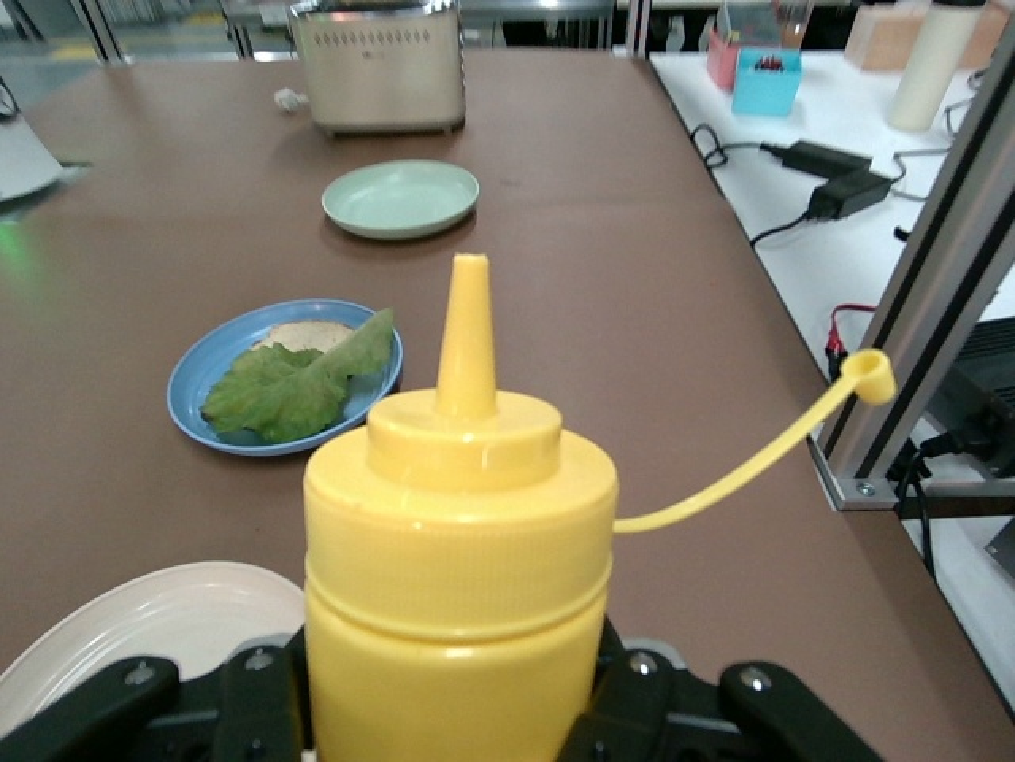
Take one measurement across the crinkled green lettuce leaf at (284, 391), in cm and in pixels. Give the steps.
Physical size ≈ 15.3 cm
Edges: (203, 416), (388, 360)
Apparent size = √((388 − 203)² + (416 − 360)²) = 193 px
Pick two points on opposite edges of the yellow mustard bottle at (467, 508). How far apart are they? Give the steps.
Physical size ≈ 4.8 cm
Edges: (306, 508), (614, 508)
Apparent size = 614 − 306 = 308 px
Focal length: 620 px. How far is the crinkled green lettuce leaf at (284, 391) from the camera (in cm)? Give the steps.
Distance from the camera = focal length × physical size / apparent size = 620 × 15.3 / 193 = 49.2 cm
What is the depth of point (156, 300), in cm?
65.4
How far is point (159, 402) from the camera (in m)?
0.535
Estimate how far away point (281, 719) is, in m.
0.092
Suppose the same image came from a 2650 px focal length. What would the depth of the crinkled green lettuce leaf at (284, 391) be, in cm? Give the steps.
Distance from the camera = focal length × physical size / apparent size = 2650 × 15.3 / 193 = 210.1 cm
